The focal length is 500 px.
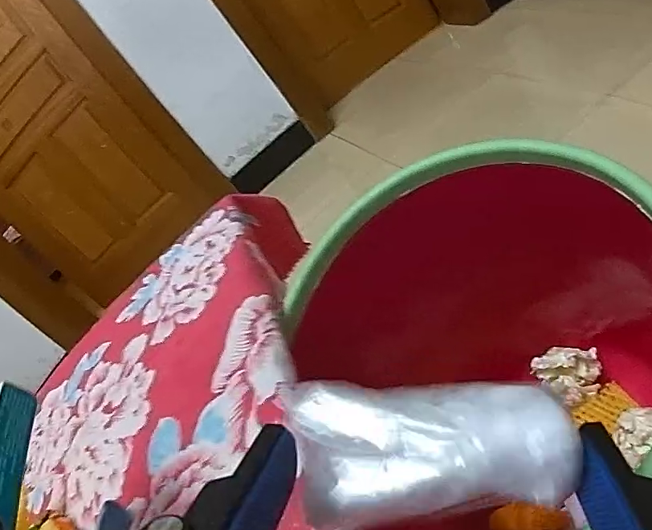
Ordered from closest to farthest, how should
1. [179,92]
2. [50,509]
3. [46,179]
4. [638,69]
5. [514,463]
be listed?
[514,463] → [50,509] → [638,69] → [179,92] → [46,179]

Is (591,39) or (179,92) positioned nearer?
(591,39)

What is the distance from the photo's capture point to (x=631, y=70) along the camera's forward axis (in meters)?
1.110

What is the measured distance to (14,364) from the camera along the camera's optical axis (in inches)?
70.42

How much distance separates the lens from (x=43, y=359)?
72.38 inches

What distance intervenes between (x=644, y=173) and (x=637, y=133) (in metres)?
0.151

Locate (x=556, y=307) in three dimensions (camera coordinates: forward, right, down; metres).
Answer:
(0.337, 0.171, 0.031)

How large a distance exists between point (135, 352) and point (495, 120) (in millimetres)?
1236

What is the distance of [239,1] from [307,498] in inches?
71.84

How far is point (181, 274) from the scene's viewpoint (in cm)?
39.8

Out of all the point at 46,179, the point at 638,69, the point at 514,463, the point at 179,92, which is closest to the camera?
the point at 514,463

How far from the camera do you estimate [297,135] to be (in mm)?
1891

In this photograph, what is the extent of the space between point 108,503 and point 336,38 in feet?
6.884

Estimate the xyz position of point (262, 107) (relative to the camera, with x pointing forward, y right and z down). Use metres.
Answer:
(1.802, -0.258, -0.594)

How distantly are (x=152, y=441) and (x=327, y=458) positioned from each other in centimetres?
20.3

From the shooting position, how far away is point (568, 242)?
27.1 centimetres

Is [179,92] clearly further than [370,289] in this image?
Yes

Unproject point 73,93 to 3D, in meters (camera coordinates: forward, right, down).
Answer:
(1.703, -1.034, -0.681)

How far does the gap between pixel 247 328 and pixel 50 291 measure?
1991 mm

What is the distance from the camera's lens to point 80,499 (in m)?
0.285

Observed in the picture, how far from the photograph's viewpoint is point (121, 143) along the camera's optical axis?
1857mm

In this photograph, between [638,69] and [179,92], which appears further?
[179,92]

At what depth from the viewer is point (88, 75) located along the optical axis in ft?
5.492
